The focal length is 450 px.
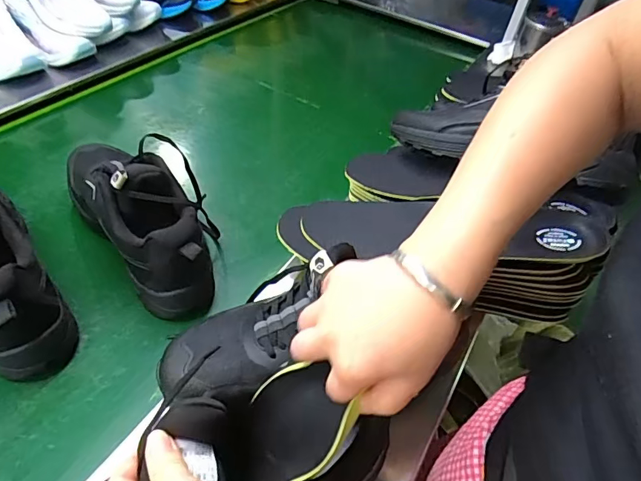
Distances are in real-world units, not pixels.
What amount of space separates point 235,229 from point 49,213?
0.264 meters

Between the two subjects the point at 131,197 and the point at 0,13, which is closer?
the point at 131,197

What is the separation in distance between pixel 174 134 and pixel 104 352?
18.10 inches

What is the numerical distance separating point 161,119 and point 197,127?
0.074 metres

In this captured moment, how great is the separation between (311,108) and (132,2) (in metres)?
0.493

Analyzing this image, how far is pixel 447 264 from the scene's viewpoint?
243mm

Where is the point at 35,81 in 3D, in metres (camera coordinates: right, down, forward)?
(-0.565, -0.314, 0.876)

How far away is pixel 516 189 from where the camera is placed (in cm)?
24.9

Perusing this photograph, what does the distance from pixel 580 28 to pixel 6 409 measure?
0.580 metres

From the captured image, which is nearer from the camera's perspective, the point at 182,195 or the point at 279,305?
the point at 279,305

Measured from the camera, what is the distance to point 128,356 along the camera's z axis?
490 mm

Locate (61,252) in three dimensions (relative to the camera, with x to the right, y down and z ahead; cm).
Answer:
(-34.2, 1.6, 58.7)

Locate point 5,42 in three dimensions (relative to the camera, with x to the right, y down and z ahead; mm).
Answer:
(-602, -378, 845)

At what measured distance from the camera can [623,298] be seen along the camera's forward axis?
7.80 inches

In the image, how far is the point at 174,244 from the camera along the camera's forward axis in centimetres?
45.3

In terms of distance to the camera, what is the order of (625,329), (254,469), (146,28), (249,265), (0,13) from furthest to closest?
(146,28)
(0,13)
(249,265)
(254,469)
(625,329)

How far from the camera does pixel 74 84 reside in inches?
33.98

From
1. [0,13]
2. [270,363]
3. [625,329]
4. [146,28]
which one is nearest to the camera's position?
[625,329]

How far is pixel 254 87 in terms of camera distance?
3.204 feet

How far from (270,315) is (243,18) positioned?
3.692 feet

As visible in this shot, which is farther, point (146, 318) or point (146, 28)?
point (146, 28)

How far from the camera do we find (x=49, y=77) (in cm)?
89.2

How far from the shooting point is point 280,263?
23.42 inches
